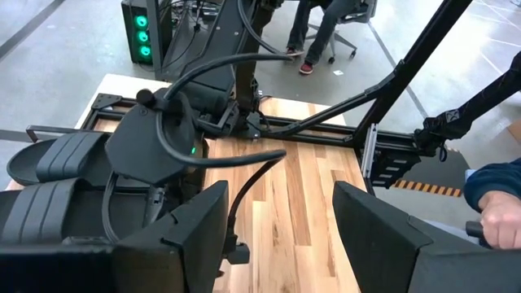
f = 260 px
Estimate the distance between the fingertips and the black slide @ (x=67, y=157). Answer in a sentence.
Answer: Distance from the claw tips to the black slide @ (x=67, y=157) is estimated at 15.6 in.
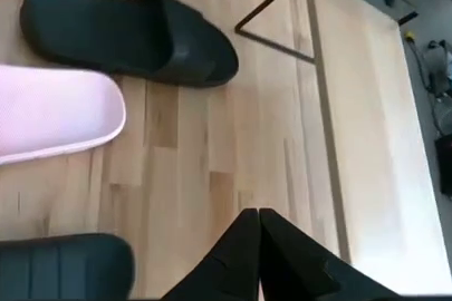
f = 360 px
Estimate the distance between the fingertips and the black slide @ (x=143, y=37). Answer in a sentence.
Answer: Distance from the claw tips to the black slide @ (x=143, y=37) is estimated at 14.1 in.
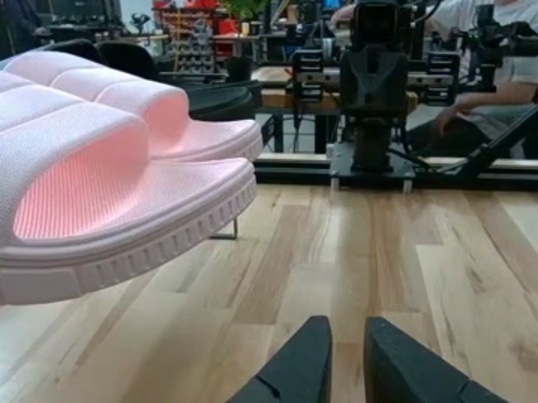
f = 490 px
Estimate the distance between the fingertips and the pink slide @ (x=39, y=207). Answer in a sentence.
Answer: Distance from the claw tips to the pink slide @ (x=39, y=207) is estimated at 4.5 in.
